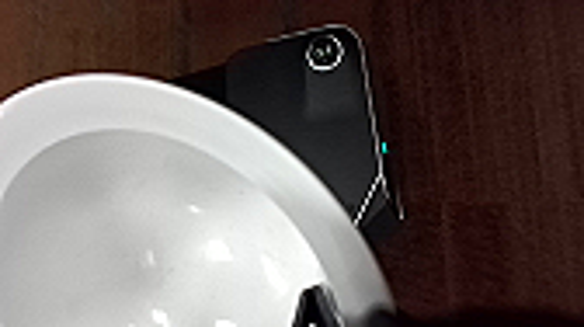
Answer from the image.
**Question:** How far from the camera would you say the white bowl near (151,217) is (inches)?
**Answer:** The white bowl near (151,217) sits about 6.9 inches away.

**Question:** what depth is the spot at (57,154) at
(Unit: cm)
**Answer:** I'd say 15.4 centimeters.

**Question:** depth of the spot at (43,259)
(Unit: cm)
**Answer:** Around 16.0 centimeters.

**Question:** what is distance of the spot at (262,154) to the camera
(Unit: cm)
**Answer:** Maybe 12.9 centimeters.

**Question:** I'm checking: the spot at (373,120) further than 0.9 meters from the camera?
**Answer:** no

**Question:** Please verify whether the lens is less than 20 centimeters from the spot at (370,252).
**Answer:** yes

